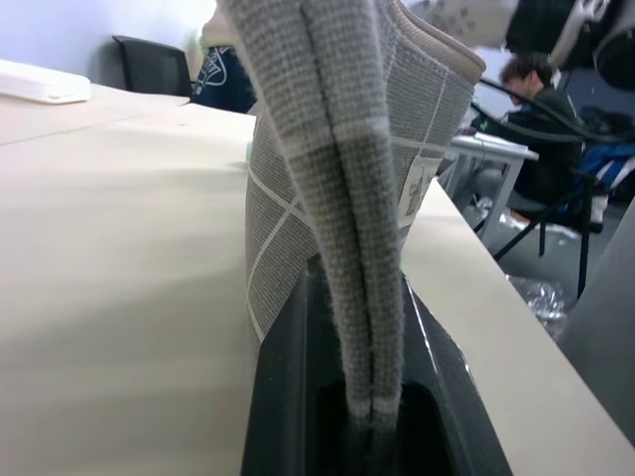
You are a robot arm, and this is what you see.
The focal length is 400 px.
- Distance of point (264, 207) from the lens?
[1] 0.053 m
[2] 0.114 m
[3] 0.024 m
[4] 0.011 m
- 2
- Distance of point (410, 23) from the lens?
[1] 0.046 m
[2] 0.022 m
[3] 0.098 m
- 3
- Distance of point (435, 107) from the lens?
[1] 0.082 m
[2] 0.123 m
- 2
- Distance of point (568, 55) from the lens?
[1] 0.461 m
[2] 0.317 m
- 2
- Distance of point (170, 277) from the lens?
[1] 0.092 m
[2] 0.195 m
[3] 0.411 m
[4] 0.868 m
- 2
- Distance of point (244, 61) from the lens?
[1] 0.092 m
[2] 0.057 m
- 2
